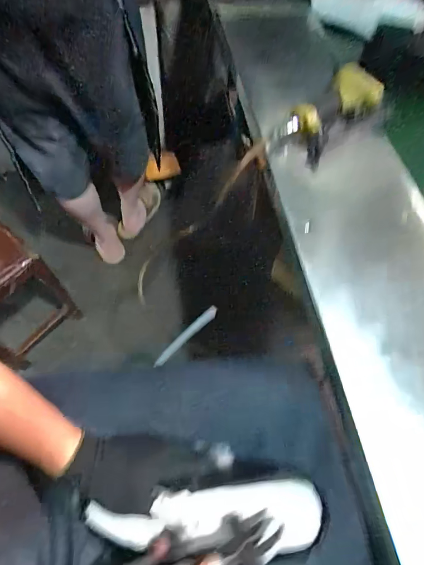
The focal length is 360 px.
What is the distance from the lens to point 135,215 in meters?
1.304

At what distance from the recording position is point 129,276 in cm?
128.3

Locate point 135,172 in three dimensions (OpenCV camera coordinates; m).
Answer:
(-0.241, -0.348, 1.127)

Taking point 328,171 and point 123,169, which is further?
point 123,169

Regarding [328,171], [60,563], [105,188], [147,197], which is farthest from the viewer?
[147,197]

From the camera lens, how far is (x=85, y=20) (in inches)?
27.14

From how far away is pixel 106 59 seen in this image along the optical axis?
0.812 m

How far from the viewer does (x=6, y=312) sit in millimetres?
1042

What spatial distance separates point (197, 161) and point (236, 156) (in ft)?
0.484

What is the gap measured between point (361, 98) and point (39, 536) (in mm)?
807

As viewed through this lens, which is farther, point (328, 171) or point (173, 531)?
point (328, 171)

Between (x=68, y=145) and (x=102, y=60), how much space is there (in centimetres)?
24.8

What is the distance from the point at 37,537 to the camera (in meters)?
0.324

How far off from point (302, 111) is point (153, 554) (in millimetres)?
656

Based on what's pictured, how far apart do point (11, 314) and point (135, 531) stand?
85.9 cm

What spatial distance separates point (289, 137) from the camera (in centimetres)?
62.1

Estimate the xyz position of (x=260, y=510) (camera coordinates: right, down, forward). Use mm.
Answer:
(49, 232, 363)

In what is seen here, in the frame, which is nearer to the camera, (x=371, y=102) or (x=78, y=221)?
(x=371, y=102)

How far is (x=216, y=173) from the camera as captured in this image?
133.7cm

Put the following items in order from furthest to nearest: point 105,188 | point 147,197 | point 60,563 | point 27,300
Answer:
point 147,197 > point 105,188 > point 27,300 > point 60,563

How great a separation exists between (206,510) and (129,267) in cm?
100.3

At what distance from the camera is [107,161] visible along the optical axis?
1066mm

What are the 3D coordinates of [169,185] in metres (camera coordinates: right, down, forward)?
(-0.166, -0.377, 1.389)
